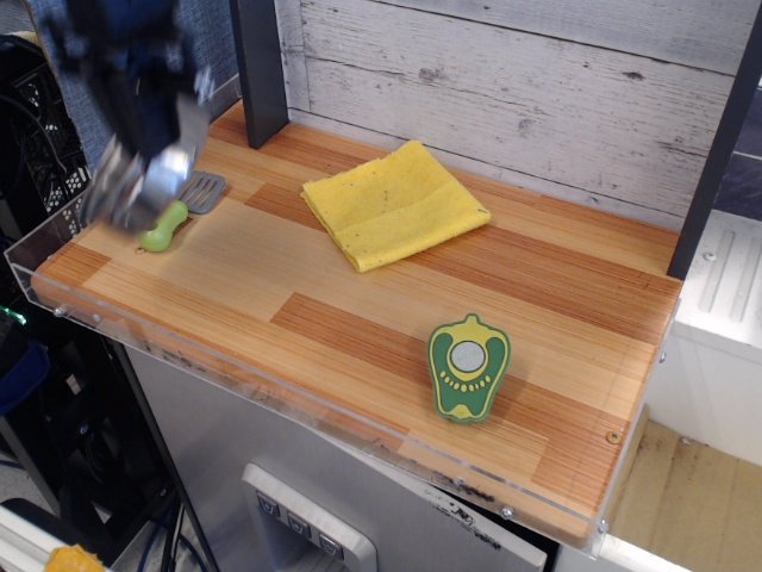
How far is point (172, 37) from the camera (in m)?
0.32
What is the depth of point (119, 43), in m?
0.33
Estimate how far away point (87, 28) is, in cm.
33.7
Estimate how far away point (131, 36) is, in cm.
32.9
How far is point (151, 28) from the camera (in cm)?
33.4
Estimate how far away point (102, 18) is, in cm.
32.7
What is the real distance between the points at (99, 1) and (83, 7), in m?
0.01
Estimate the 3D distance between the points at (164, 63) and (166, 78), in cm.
1.1
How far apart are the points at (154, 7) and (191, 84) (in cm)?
4.6
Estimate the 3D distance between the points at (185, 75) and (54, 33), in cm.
9.0
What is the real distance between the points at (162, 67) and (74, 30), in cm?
4.7
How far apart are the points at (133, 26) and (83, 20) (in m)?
0.02
